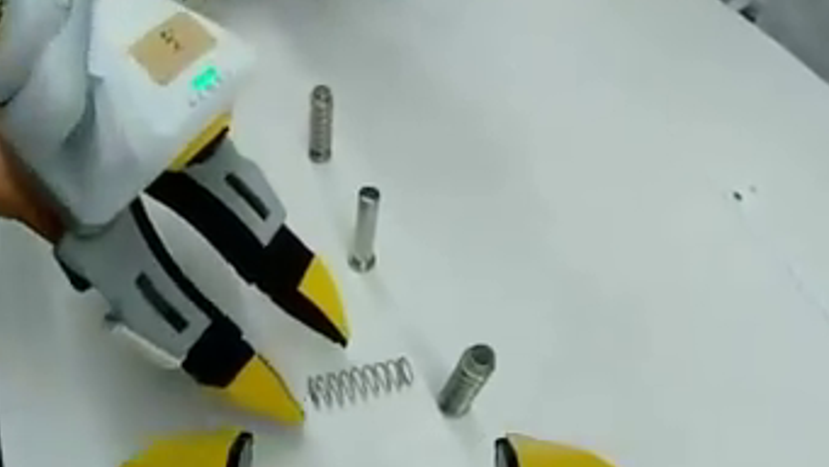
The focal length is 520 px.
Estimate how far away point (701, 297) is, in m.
0.309
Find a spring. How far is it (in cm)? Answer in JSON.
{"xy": [356, 383], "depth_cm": 25.9}
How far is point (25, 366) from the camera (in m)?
0.242
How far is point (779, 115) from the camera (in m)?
0.515
